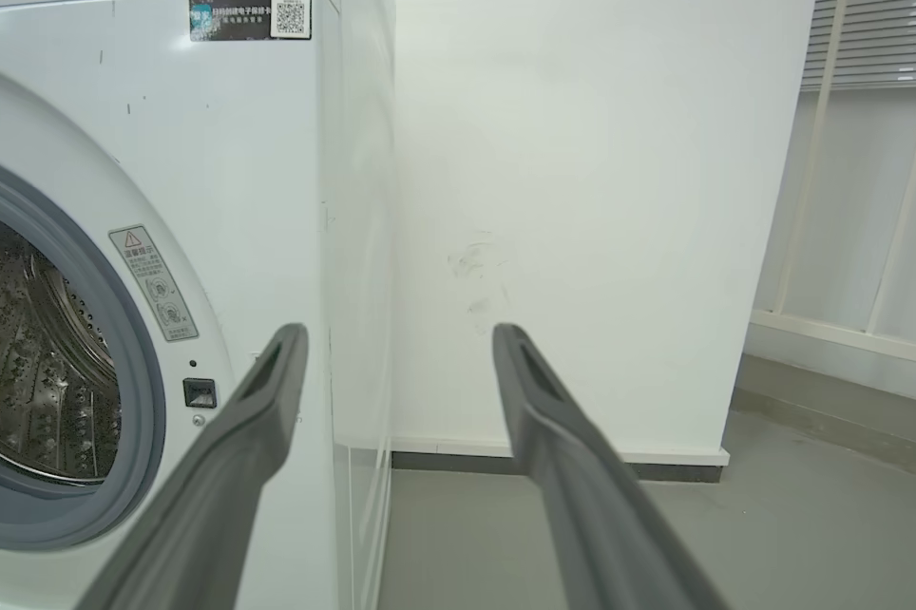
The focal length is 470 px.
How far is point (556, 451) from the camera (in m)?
0.080
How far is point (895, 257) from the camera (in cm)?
112.2
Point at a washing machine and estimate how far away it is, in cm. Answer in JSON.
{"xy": [89, 146], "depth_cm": 28.0}
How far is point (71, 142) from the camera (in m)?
0.284
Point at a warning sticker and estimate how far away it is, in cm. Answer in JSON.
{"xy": [132, 241], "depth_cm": 30.5}
